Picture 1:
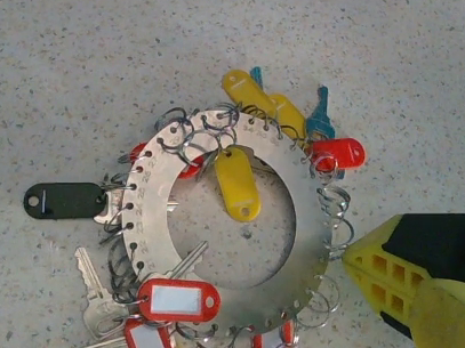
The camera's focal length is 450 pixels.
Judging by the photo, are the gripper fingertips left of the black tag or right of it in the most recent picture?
Right.
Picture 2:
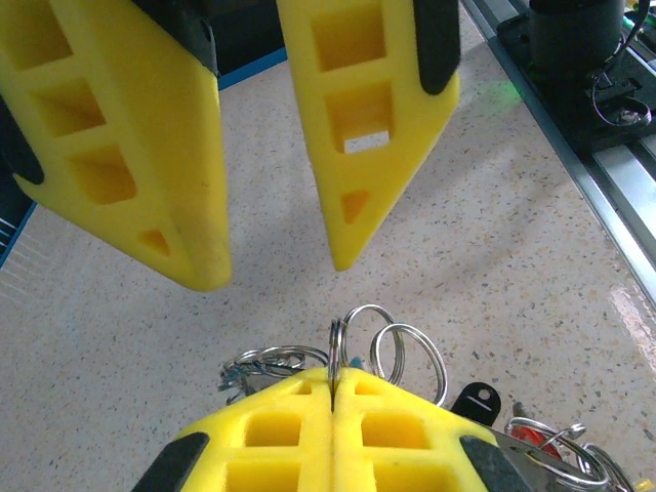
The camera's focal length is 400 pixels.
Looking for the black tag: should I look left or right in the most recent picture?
Right.
